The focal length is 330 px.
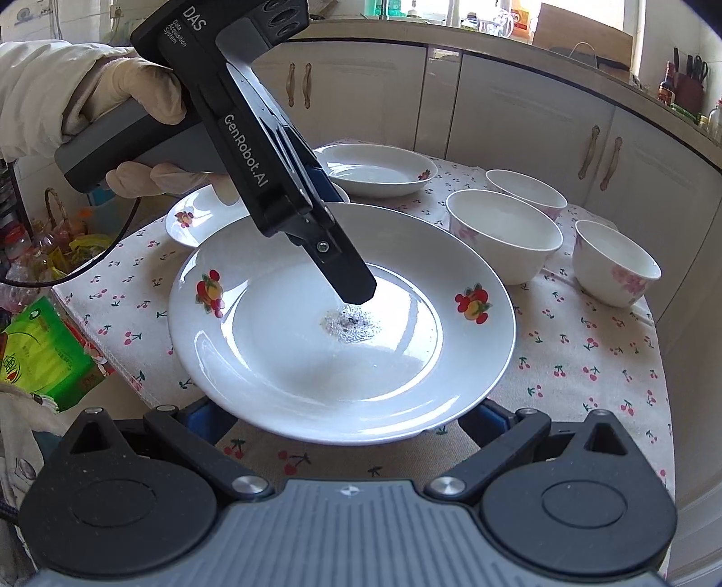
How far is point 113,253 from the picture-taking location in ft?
0.963

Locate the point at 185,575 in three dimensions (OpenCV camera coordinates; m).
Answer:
(-0.023, 0.038, 0.032)

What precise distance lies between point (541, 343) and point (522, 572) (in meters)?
0.229

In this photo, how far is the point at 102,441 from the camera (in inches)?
2.56

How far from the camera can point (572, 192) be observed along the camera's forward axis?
0.652 meters

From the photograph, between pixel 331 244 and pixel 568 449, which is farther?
pixel 331 244

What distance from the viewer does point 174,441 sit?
68mm

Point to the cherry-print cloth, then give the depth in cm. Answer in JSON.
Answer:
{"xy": [587, 361], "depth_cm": 21.2}

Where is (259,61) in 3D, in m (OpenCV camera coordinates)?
(-0.283, -0.783, 0.820)

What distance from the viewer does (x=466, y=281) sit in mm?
178

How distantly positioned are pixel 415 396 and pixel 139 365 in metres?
0.176

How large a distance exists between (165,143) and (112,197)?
5.221ft

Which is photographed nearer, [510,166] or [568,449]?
[568,449]

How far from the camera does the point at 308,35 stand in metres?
0.679

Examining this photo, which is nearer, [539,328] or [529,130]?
[539,328]

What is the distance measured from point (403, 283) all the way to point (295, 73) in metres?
0.934

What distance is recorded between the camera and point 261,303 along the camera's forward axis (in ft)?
0.555

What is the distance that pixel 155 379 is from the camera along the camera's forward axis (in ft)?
0.603
